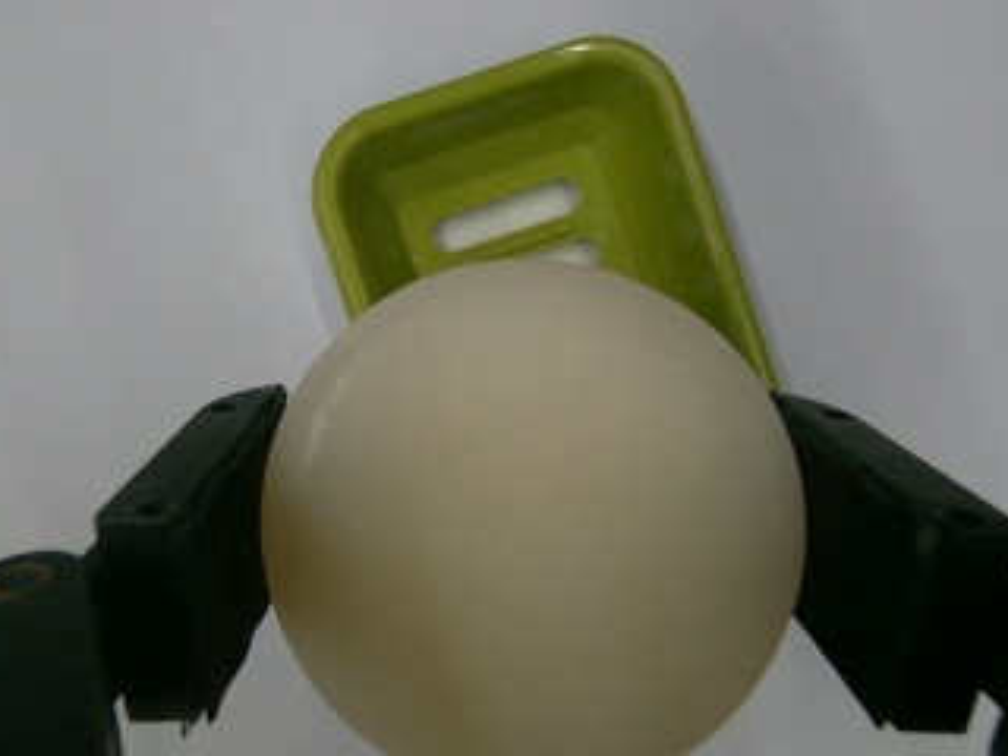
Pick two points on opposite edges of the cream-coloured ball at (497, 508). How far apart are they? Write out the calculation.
Physical size ≈ 6.3 cm
Edges: (266, 508), (801, 508)
Size in pixels = 801 - 266 = 535 px
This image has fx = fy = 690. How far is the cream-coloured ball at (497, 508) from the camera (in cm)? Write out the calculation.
Depth = focal length * physical size / size in pixels = 690 * 6.3 / 535 = 8.1 cm
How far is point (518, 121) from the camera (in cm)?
18.2
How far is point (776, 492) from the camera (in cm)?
7.9
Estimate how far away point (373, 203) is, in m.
0.18
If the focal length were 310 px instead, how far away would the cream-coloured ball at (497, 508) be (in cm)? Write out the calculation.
Depth = focal length * physical size / size in pixels = 310 * 6.3 / 535 = 3.7 cm
